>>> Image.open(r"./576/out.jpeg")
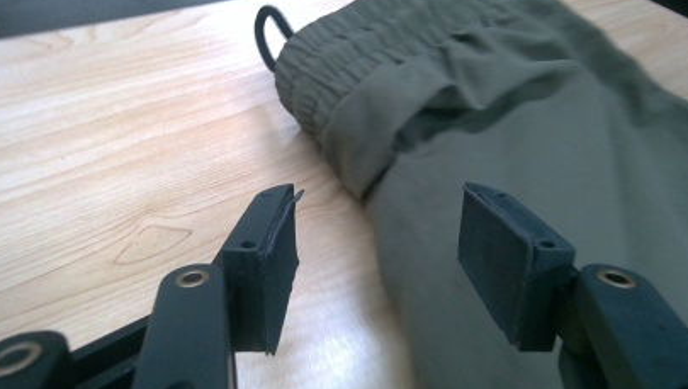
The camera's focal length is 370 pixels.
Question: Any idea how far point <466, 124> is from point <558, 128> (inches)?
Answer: 2.0 inches

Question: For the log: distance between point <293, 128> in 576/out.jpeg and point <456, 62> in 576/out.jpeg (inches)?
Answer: 3.7 inches

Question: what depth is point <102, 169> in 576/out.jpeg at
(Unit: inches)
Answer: 6.9 inches

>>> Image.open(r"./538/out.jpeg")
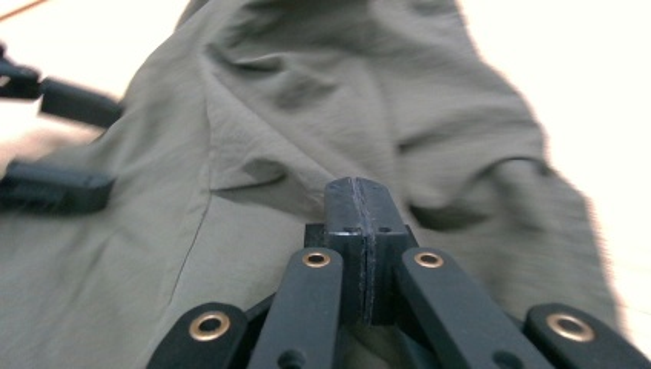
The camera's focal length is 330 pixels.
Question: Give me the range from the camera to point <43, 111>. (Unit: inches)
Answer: 7.7 inches

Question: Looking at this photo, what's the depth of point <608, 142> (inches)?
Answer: 7.7 inches

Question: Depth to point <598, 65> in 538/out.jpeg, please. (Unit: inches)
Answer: 9.4 inches

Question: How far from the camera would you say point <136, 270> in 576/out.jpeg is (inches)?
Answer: 5.8 inches

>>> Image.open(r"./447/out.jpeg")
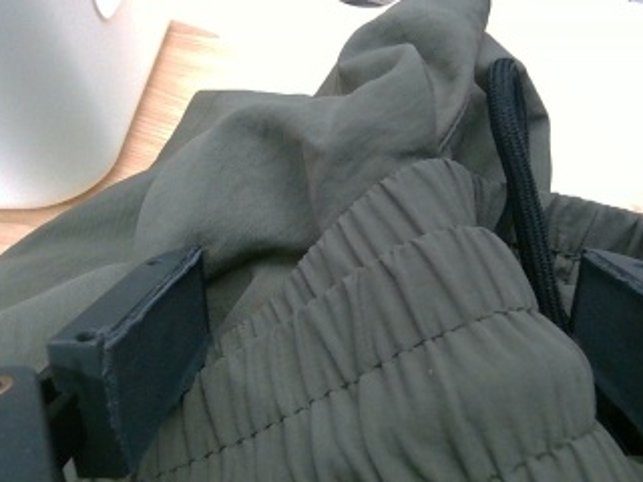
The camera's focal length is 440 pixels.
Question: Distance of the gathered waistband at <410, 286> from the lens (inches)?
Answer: 2.8 inches

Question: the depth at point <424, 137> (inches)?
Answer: 3.4 inches

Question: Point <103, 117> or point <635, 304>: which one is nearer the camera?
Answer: Point <635, 304>

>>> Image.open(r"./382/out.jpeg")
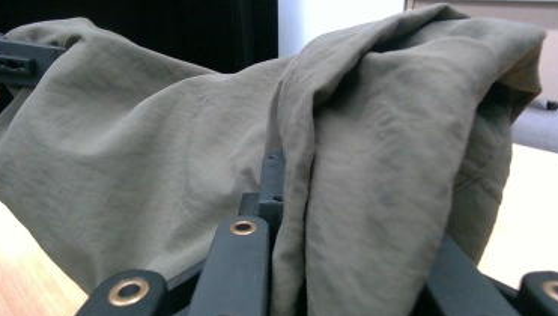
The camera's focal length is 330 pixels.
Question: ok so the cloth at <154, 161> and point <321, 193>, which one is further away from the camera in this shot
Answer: The cloth at <154, 161>

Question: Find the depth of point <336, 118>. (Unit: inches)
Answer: 2.9 inches

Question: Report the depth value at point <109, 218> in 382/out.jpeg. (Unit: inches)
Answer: 5.3 inches

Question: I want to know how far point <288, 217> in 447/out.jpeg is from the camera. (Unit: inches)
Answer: 3.9 inches

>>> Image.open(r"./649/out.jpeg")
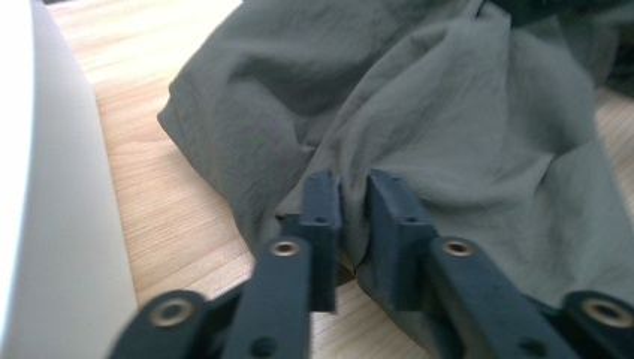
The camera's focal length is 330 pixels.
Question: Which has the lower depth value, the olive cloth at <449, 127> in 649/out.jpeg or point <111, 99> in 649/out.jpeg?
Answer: The olive cloth at <449, 127> in 649/out.jpeg

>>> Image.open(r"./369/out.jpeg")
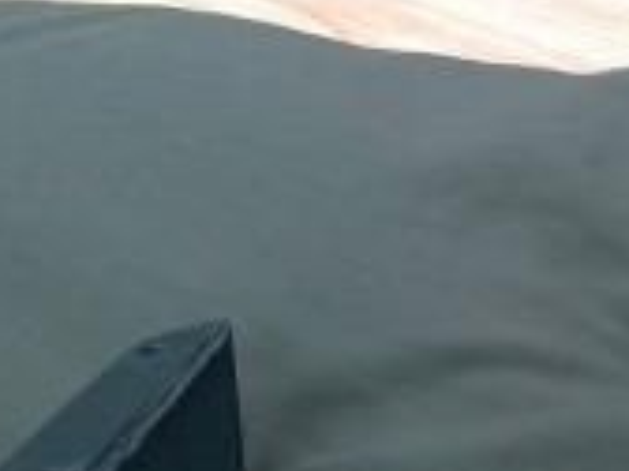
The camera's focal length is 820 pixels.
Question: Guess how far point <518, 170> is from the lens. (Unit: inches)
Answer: 6.5 inches

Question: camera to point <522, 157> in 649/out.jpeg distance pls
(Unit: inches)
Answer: 7.0 inches

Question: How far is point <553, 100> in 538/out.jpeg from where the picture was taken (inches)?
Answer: 8.6 inches

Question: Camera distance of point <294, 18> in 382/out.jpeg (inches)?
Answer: 71.2 inches

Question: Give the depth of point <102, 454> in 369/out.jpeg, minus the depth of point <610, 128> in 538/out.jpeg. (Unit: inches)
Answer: -5.0 inches

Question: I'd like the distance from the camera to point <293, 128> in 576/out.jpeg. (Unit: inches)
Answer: 8.1 inches

